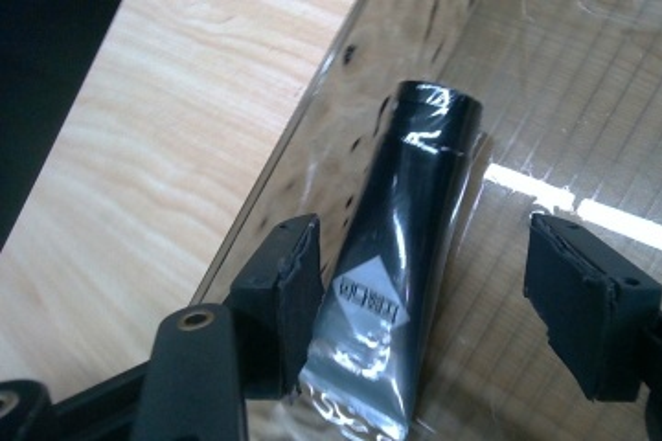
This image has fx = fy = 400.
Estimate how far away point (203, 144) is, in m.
0.242
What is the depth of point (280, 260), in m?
0.079
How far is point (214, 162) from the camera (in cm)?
23.7
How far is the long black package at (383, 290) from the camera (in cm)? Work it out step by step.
Physical size ≈ 13.9 cm
Edge pixels: (353, 410), (435, 84)
Apparent size = √((435 − 353)² + (410 − 84)²) = 336 px
Depth = focal length × physical size / apparent size = 400 × 13.9 / 336 = 16.5 cm
